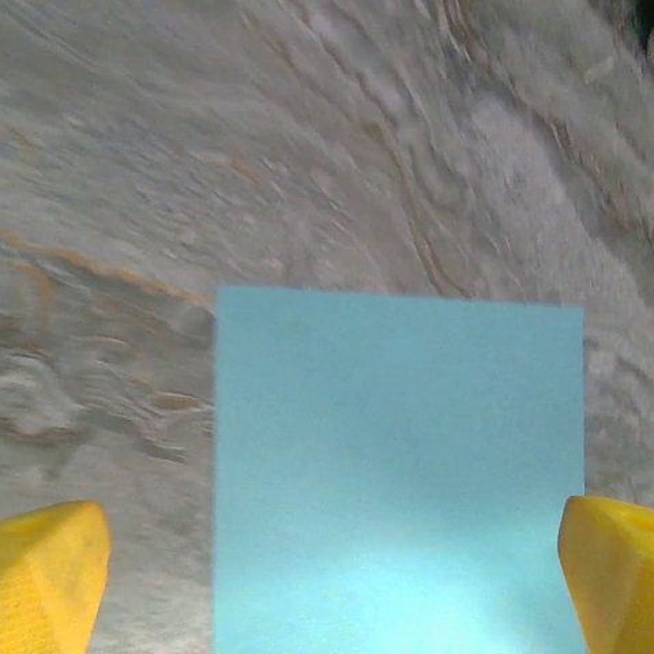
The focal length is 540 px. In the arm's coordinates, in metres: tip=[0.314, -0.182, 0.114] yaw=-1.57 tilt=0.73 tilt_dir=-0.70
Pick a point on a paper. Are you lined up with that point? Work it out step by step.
Paper: at (401, 446)
Spot straight below the gripper: (185, 455)
Error right in the picture ≈ 0.089 m
Error up in the picture ≈ -0.002 m
Picture right, in the arm's axes = (cos(yaw), sin(yaw)) = (cos(-1.57), sin(-1.57)) = (0.001, -1.000)
Picture up, in the arm's axes = (-sin(yaw), cos(yaw)) = (1.000, 0.001)
Move = error right × picture right + error up × picture up = 0.089 × (0.001, -1.000) + (-0.002) × (1.000, 0.001) = (-0.002, -0.089) m
Goal = tip + move = (0.314, -0.182) + (-0.002, -0.089) = (0.312, -0.271) m
Distance to move = √((-0.002)² + (-0.089)²) = 0.089 m
Lined up (within 0.02 m)? 0.089 ≥ 0.02, so no
